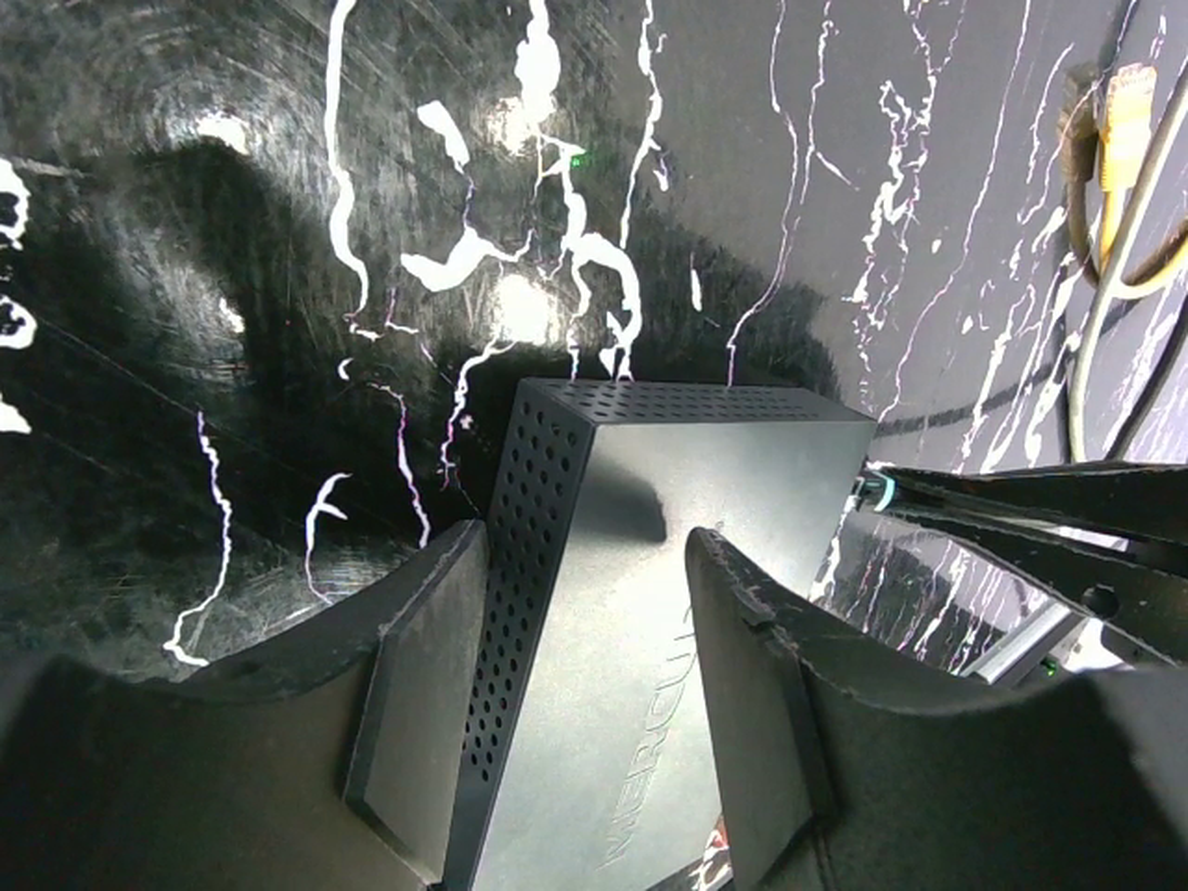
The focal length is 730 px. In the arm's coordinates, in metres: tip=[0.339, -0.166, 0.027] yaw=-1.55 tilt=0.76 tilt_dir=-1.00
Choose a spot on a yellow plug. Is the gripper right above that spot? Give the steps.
Yellow plug: at (1133, 88)
Going straight down, the gripper lands at: (587, 546)
Error right in the image: about 0.233 m
Error up in the image: about 0.083 m
Image right, in the arm's axes = (cos(yaw), sin(yaw)) = (cos(-1.55), sin(-1.55)) = (0.021, -1.000)
Image up, in the arm's axes = (-sin(yaw), cos(yaw)) = (1.000, 0.021)
Move = error right * image right + error up * image up = 0.233 * (0.021, -1.000) + 0.083 * (1.000, 0.021) = (0.088, -0.231) m
Goal = tip + move = (0.339, -0.166) + (0.088, -0.231) = (0.427, -0.397) m
Distance to move = sqrt(0.088^2 + (-0.231)^2) = 0.247 m
Lined up (within 0.02 m)? 0.247 >= 0.02, so no
